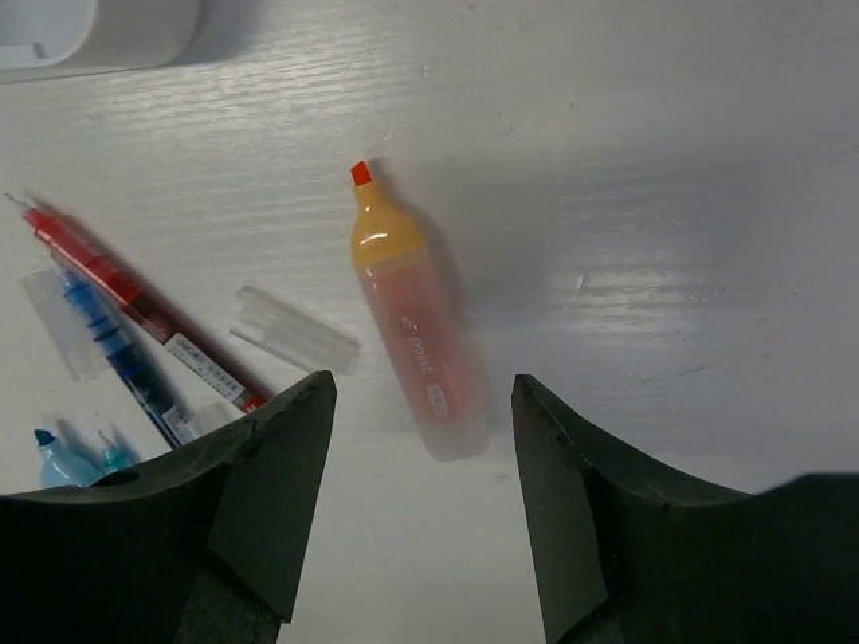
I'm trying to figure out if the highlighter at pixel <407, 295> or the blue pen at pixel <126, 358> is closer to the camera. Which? Pretty sure it's the highlighter.
